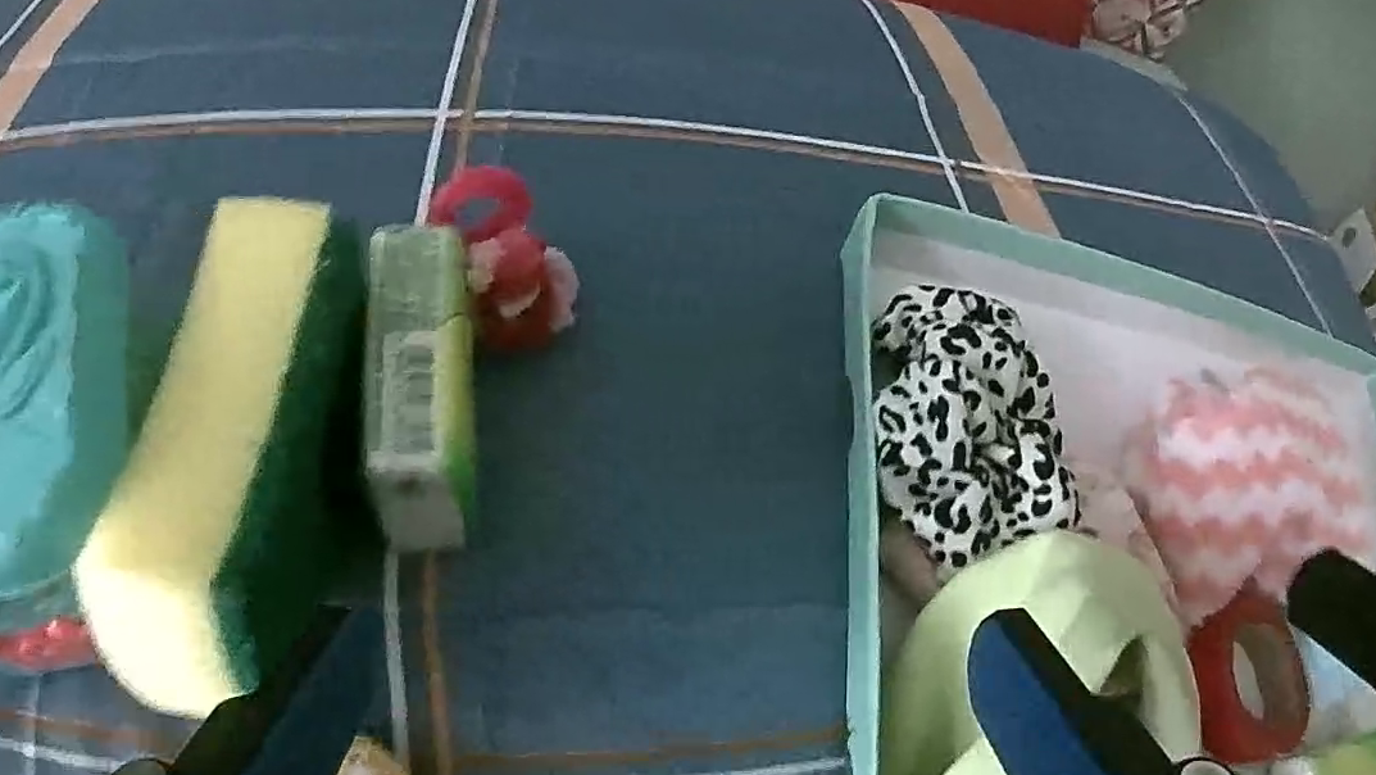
Q: To blur out the green tissue pack for privacy, which half of the image should I blur, right or left?
A: Left.
Q: Would a gripper entering from the left border of the photo reach the pink zigzag cloth at [1248, 470] sooner than one entering from the right border?
A: No.
Q: In a mirror-image copy of this picture, where would the yellow-green sponge be relative to the leopard scrunchie at [966, 418]: right or left?
A: Right.
Q: Suppose the yellow-green sponge and the leopard scrunchie at [966, 418] swapped spots. In the image, which side of the yellow-green sponge would the leopard scrunchie at [966, 418] then be on: left or right?
A: Left.
Q: For which would a laser rangefinder at the camera measure a longer light flight time: the yellow-green sponge or the red-pink scrunchie at [504, 277]?
A: The red-pink scrunchie.
Q: In standard image coordinates, is the x value of the green tissue pack greater than half the image width?
A: No.
